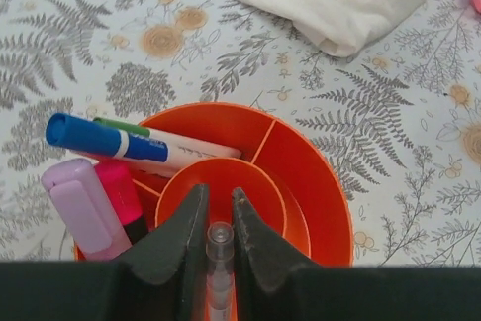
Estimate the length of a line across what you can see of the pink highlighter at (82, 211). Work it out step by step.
Real span: about 2.2 cm
Opposite edges: (64, 222), (107, 198)
Span in the image = sqrt((107 - 64)^2 + (222 - 198)^2) = 49 px
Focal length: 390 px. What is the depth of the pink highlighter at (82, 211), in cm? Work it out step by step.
Distance = focal length * real span / span in the image = 390 * 2.2 / 49 = 17.5 cm
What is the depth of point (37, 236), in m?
0.290
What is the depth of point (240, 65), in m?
0.368
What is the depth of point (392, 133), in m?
0.347
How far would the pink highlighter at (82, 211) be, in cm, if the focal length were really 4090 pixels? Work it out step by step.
Distance = focal length * real span / span in the image = 4090 * 2.2 / 49 = 183.6 cm
